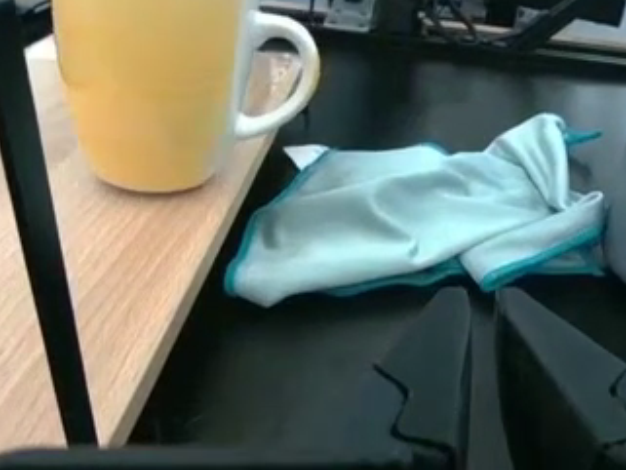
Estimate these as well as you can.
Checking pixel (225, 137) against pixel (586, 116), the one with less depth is pixel (225, 137).
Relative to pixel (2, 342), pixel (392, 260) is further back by 8.7 centimeters.
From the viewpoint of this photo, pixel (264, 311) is 32.7 centimeters away.
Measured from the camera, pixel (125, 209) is 32.7 centimeters away.
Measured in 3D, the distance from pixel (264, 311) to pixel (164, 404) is 6.9 centimeters.
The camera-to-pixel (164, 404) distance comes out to 27.8 centimeters.
